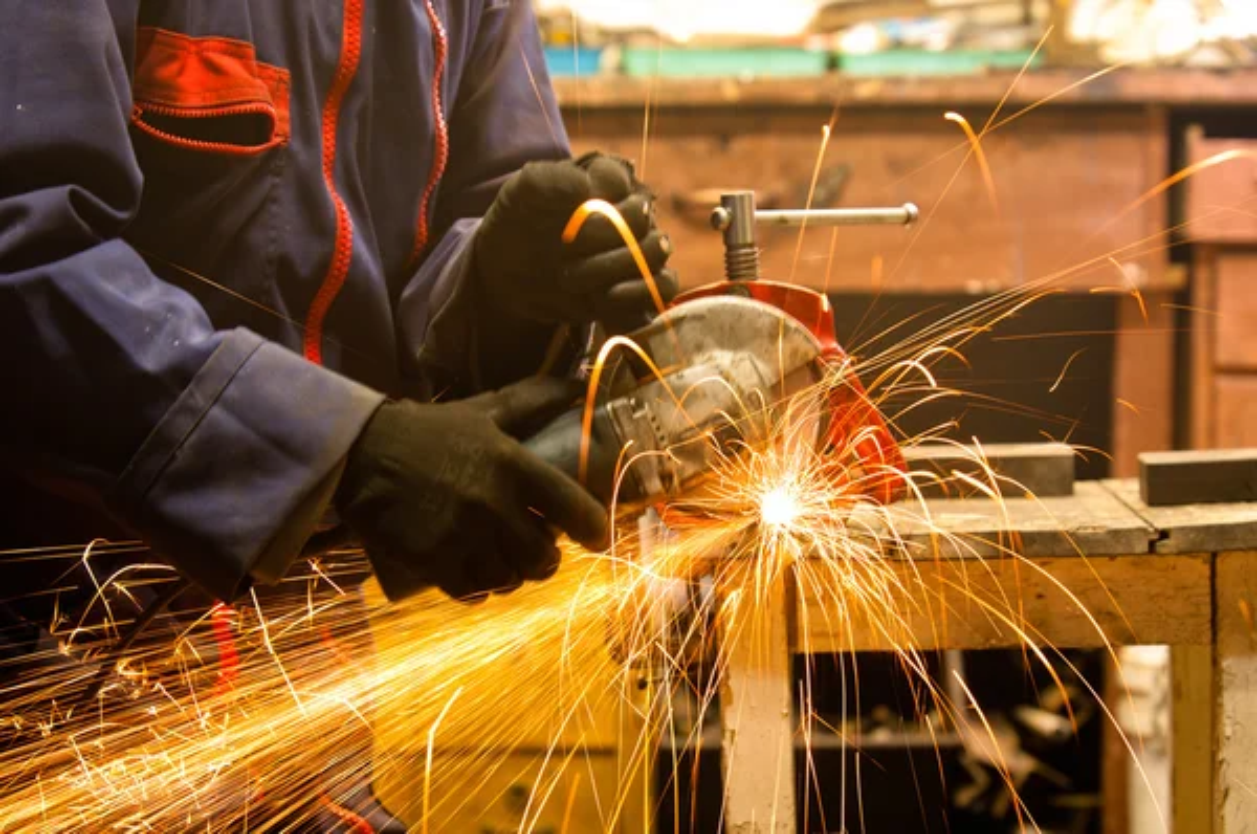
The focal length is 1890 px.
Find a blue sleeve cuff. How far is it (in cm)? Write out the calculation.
Location: (241, 459)
Edges: (162, 554), (319, 367)
Apparent size = √((319 − 162)² + (554 − 367)²) = 244 px
True size ≈ 16.5 cm
Distance from the camera = focal length × true size ÷ apparent size = 1890 × 16.5 ÷ 244 = 127.8 cm
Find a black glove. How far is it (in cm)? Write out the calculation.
Location: (464, 493)
Edges: (338, 510), (579, 485)
Apparent size = √((579 − 338)² + (510 − 485)²) = 242 px
True size ≈ 17.0 cm
Distance from the camera = focal length × true size ÷ apparent size = 1890 × 17.0 ÷ 242 = 132.8 cm
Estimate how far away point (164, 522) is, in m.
1.282
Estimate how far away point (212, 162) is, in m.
1.438
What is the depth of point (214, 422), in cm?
128.2
